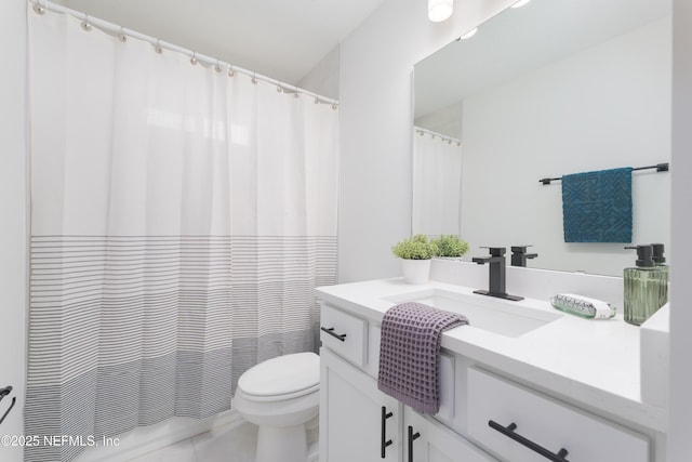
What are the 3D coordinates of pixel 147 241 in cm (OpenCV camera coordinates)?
(-97, 5, 139)

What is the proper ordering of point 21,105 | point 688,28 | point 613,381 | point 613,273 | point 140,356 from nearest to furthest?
point 688,28, point 613,381, point 613,273, point 21,105, point 140,356

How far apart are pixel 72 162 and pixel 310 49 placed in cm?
155

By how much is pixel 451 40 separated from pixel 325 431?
1689 millimetres

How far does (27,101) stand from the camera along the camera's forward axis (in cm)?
113

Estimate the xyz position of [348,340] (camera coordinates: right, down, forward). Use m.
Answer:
(0.01, 0.36, 0.95)

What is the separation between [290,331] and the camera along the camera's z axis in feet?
5.84

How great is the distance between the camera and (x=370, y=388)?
0.86m

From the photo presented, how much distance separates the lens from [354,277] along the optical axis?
1.81m

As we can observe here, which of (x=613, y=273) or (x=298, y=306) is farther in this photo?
(x=298, y=306)

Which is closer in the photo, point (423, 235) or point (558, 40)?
point (558, 40)

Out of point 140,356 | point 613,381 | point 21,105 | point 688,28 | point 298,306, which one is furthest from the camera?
point 298,306

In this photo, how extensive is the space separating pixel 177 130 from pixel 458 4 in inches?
56.8

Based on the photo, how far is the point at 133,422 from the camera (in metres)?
1.36

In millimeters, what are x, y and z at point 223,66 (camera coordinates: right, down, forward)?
(-683, -915, 1581)

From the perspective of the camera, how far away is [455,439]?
631 millimetres

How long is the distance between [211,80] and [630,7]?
174cm

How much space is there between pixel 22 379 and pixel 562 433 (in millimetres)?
1719

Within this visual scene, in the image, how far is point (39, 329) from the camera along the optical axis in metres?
1.14

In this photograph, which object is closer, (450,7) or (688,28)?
(688,28)

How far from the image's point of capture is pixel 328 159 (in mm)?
1936

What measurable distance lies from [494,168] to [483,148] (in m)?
0.10

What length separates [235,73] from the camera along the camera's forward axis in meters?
1.62
